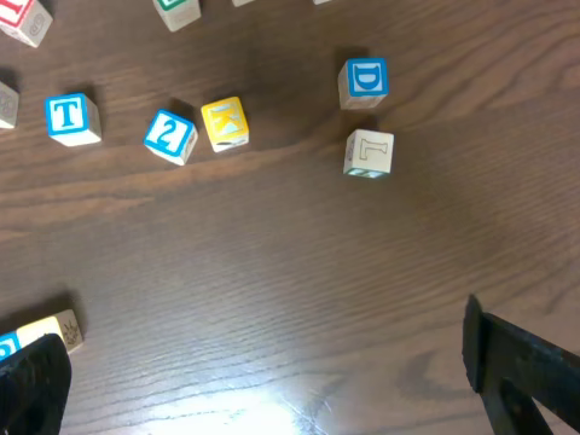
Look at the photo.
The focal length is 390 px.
### What's the grasp width for the white-faced cube at (170, 137) in millimeters? Return JSON.
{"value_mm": 35}

### What's the camera depth reading for the yellow-faced cube at (221, 114) in millimeters? Return JSON.
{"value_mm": 297}

